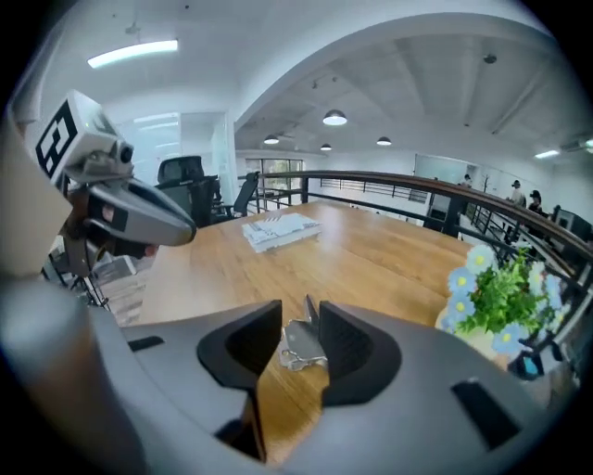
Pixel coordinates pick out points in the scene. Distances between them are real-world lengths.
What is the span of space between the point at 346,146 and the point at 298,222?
21.102ft

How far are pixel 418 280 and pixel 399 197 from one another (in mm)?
5940

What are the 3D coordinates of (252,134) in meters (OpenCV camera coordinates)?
(-1.770, -3.688, 4.421)

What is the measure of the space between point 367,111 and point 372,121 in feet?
2.401

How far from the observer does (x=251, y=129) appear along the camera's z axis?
428.5 cm

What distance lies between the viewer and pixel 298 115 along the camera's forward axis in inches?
157.37

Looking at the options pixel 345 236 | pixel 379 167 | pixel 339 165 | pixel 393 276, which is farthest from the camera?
pixel 339 165

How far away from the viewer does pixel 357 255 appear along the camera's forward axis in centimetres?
36.7

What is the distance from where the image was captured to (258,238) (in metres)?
0.399

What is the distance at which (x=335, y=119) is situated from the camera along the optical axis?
7.711 feet

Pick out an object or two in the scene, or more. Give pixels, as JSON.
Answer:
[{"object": "small metal binder clip", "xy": [299, 345]}]

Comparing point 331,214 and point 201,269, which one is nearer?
point 201,269

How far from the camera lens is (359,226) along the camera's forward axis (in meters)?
0.549

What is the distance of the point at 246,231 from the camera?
461 mm

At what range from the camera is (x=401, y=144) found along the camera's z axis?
12.686 ft

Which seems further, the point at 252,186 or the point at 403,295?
the point at 252,186

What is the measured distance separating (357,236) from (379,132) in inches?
235.64

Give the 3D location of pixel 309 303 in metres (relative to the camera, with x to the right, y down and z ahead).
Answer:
(0.016, 0.123, 0.228)
